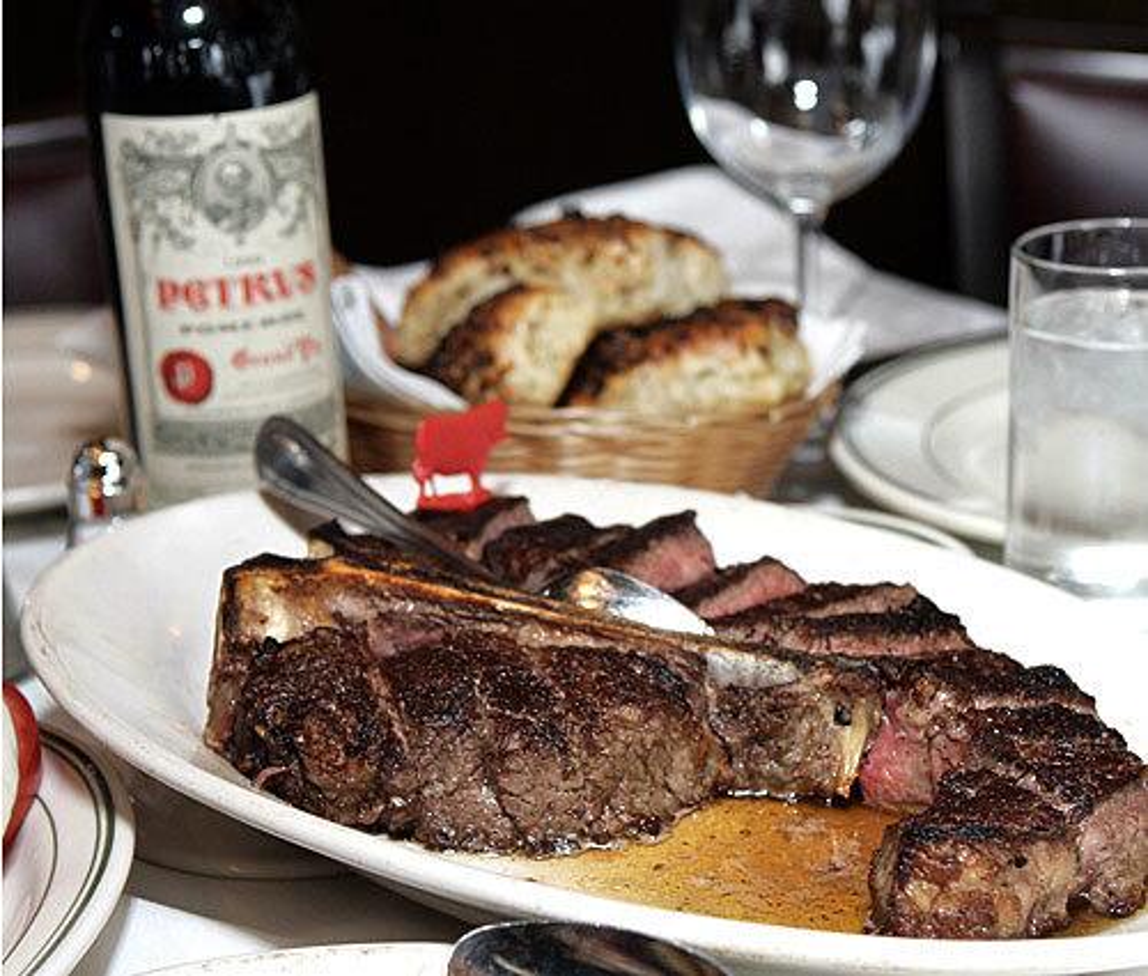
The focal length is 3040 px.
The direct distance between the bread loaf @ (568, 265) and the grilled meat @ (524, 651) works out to 13.2 inches.
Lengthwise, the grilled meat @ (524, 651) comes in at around 6.9 inches.
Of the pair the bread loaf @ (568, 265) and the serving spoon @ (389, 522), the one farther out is the bread loaf.
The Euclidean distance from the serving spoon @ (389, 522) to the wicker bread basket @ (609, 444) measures 5.5 inches.
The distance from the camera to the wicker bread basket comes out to 41.0 inches.
